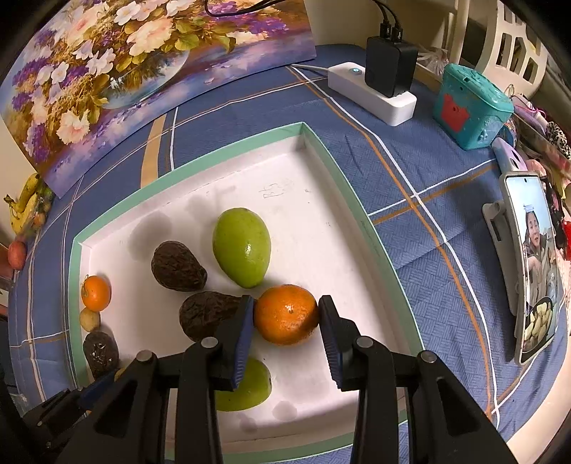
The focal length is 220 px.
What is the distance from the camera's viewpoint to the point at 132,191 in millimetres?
205

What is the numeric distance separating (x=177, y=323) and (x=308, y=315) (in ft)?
0.352

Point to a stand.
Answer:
(503, 251)

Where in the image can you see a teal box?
[471,111]

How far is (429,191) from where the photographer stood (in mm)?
158

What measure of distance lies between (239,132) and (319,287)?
0.592 ft

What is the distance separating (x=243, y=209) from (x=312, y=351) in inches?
4.04

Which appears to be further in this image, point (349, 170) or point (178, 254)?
point (349, 170)

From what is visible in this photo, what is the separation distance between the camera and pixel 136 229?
189 mm

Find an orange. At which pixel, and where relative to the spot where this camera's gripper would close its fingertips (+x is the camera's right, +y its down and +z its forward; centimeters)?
(286, 314), offset (0.0, -0.2, -2.4)

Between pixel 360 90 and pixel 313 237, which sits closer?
pixel 313 237

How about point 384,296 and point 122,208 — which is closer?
point 384,296

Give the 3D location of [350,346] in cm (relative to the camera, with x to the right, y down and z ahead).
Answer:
(2.6, 3.9, 7.6)

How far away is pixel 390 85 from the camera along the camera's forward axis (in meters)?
0.159

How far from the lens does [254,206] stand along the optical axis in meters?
0.175

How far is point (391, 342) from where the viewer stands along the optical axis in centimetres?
12.3

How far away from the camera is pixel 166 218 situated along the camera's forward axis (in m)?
0.187

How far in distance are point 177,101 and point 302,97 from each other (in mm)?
204

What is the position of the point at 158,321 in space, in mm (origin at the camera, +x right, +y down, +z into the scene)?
(-103, 63, 152)

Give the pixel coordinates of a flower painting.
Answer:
[143, 61]

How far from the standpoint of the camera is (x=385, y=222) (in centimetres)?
15.5
